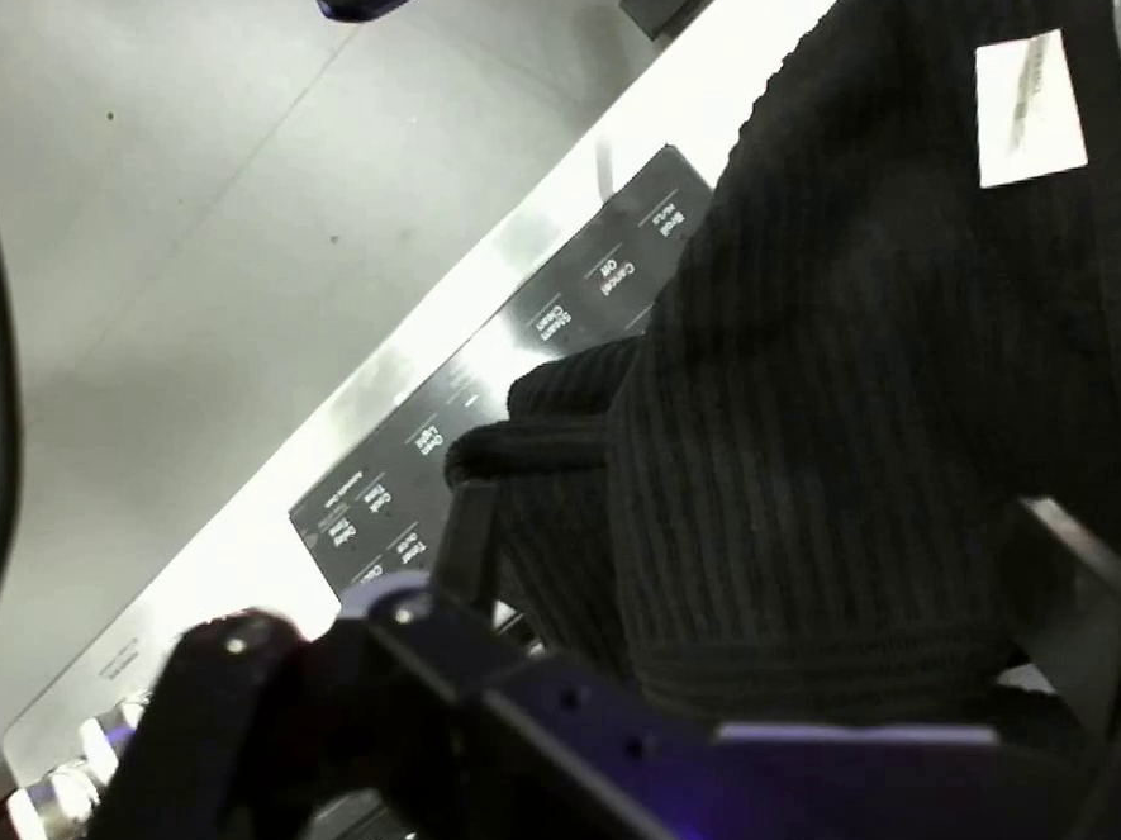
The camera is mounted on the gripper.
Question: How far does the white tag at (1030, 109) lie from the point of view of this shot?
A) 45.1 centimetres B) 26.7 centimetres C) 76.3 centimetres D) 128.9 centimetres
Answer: B

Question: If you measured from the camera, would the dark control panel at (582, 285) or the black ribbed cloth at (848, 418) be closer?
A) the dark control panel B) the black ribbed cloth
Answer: B

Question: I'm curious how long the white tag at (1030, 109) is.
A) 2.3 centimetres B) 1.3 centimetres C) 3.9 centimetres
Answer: C

